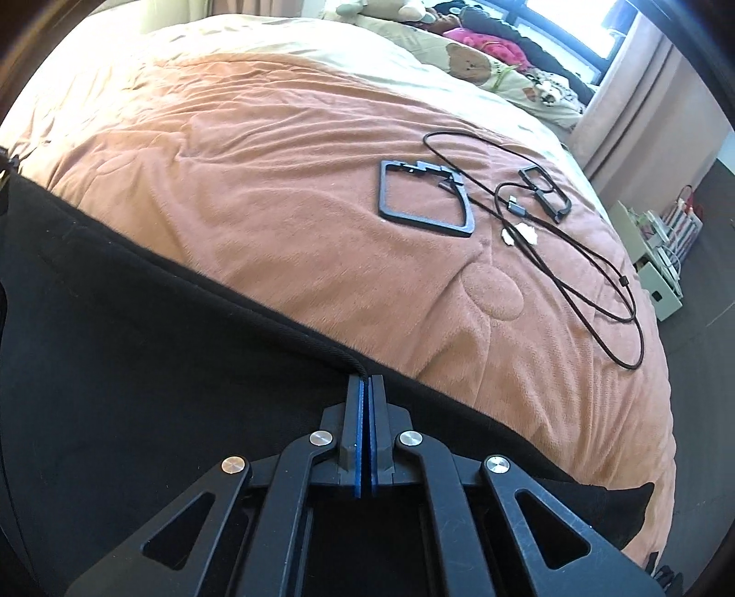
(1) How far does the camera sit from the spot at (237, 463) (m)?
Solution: 0.068 metres.
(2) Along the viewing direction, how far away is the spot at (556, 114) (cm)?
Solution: 74.8 centimetres.
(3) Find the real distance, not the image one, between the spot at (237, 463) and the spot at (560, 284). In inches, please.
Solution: 11.5 inches.
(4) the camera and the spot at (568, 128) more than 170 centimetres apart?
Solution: No.
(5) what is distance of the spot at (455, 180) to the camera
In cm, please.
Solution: 28.0 centimetres.
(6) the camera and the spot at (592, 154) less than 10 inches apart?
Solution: No.
